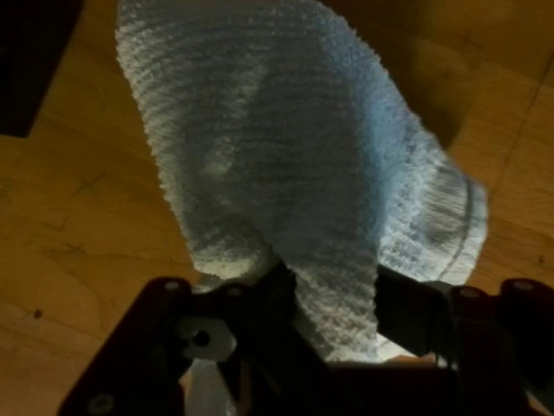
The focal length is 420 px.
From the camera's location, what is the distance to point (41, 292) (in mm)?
244

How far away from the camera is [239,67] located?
134 millimetres

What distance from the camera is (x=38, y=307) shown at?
24.5 centimetres

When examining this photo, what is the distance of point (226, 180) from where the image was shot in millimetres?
139

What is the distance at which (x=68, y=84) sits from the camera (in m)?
0.23

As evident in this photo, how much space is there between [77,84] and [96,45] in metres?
0.02

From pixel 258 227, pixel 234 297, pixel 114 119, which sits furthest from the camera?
pixel 114 119

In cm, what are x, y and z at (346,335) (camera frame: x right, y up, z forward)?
(2.1, -3.9, 13.1)

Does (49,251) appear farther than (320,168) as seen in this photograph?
Yes

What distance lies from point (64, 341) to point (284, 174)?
19.4 cm

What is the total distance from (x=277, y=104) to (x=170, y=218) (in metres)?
0.13

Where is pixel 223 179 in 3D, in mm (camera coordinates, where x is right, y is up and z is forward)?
(-18, 9, 139)

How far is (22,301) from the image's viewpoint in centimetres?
24.4

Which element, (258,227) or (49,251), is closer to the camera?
(258,227)

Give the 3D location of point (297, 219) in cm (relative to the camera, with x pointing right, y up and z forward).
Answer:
(0.6, -0.4, 13.6)

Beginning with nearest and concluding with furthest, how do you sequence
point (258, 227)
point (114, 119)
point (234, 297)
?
point (234, 297), point (258, 227), point (114, 119)

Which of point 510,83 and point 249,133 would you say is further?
point 510,83

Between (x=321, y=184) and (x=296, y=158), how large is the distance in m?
0.01

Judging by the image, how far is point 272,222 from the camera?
0.14 meters

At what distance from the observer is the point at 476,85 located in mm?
244

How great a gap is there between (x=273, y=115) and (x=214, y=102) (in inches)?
0.78

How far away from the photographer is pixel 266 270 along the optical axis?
144 millimetres

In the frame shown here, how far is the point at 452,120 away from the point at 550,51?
63 mm
